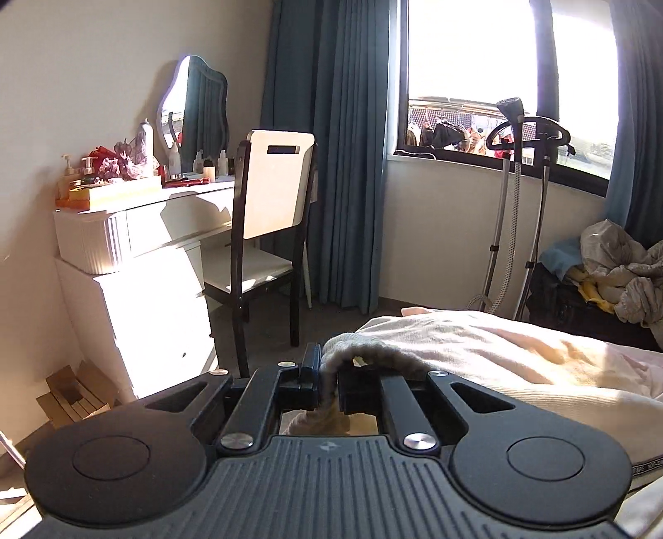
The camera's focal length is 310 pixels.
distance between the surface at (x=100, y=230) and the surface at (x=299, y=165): 66.9 centimeters.
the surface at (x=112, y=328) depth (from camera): 59.3 centimeters.
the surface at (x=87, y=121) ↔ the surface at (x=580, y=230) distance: 209.8 centimeters.
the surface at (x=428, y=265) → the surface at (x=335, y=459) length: 157.9 centimeters.
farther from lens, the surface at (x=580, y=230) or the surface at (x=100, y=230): The surface at (x=580, y=230).
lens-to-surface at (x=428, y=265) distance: 154.5 centimeters.
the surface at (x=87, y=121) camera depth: 67.8 centimeters.
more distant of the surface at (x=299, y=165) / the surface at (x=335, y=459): The surface at (x=299, y=165).
